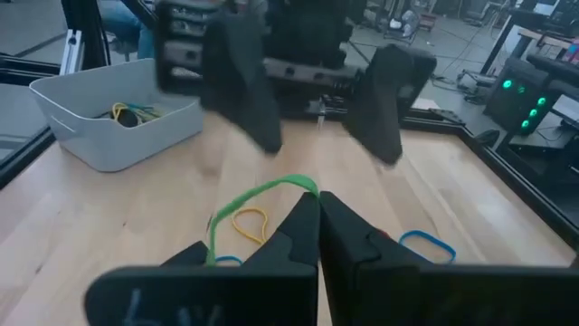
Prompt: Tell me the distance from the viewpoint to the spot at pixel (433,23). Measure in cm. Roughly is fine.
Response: Around 448 cm

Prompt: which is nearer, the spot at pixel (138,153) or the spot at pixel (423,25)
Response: The spot at pixel (138,153)

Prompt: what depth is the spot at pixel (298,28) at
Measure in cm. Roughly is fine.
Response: Around 18 cm

